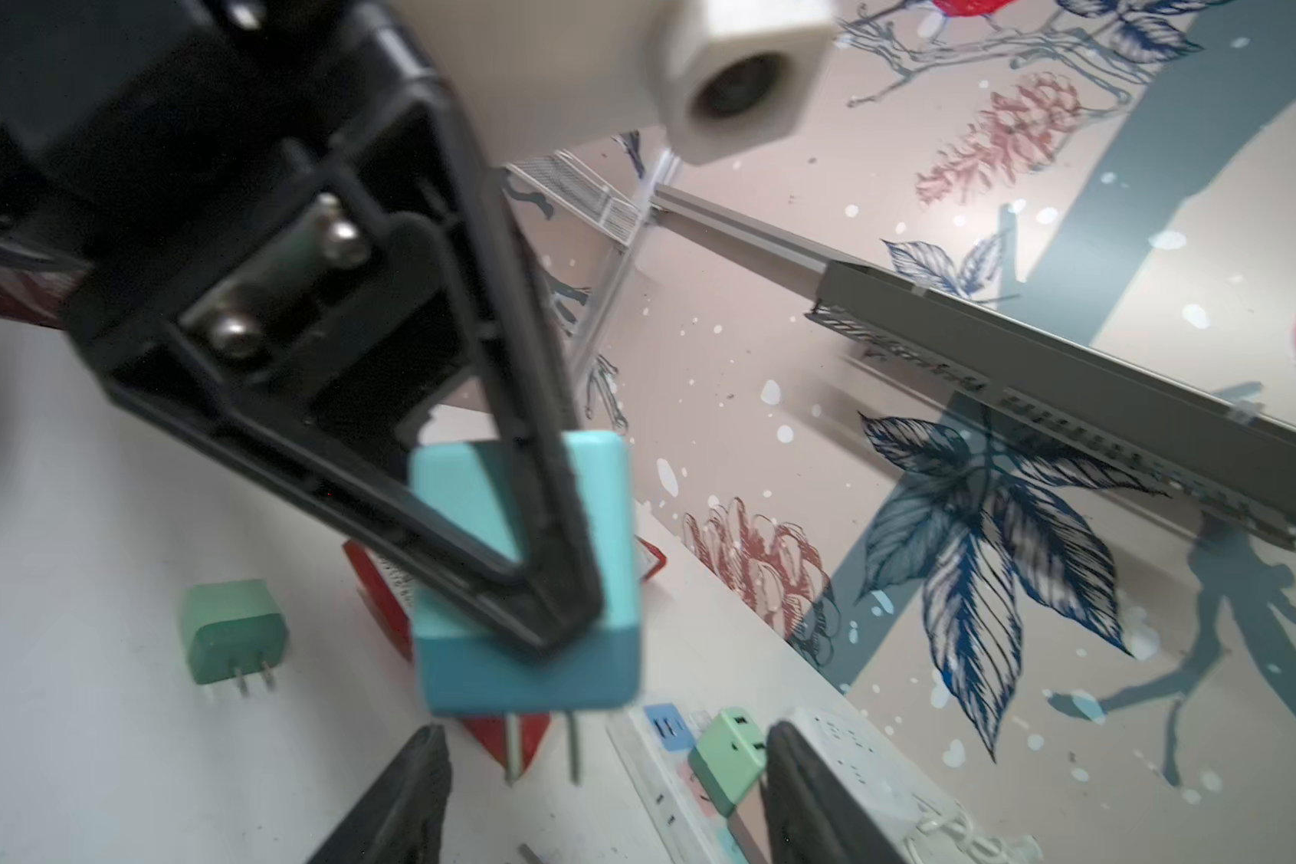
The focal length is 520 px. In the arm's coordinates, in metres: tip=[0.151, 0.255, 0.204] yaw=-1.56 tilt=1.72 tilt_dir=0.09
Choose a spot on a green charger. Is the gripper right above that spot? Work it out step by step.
Green charger: pixel (232, 630)
Going straight down, the gripper lands at: (602, 747)
Gap right in the picture ≈ -0.135 m
Gap up in the picture ≈ 0.160 m
Picture right, in the arm's axes = (cos(yaw), sin(yaw)) = (cos(-1.56), sin(-1.56)) = (0.011, -1.000)
Picture up, in the arm's axes = (-sin(yaw), cos(yaw)) = (1.000, 0.011)
Move = gap right · picture right + gap up · picture up = -0.135 · (0.011, -1.000) + 0.160 · (1.000, 0.011) = (0.159, 0.137) m
Goal = tip + move = (0.151, 0.255) + (0.159, 0.137) = (0.310, 0.392) m
Length of the move = √(0.159² + 0.137²) = 0.210 m
Lined up (within 0.02 m)? 0.210 ≥ 0.02, so no
